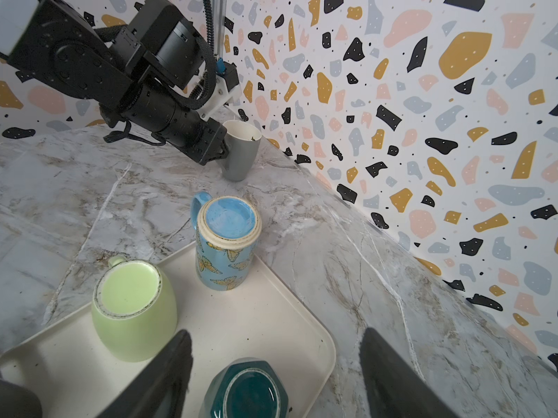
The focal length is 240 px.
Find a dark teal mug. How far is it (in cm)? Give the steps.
Pixel: (248, 391)
Opposite edges: (208, 388), (284, 388)
Size in the image = 284 − 208 = 76 px
True size ≈ 6.6 cm
Depth = focal length × true size ÷ size in the image = 240 × 6.6 ÷ 76 = 20.8 cm
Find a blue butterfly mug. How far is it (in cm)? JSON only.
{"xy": [226, 249], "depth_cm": 28.4}
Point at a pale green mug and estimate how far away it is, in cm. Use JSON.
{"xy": [134, 311], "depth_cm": 22.0}
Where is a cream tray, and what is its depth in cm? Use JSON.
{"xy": [273, 289], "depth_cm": 38.1}
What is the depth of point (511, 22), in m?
0.33
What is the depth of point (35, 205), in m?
0.38
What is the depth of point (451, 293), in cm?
47.8
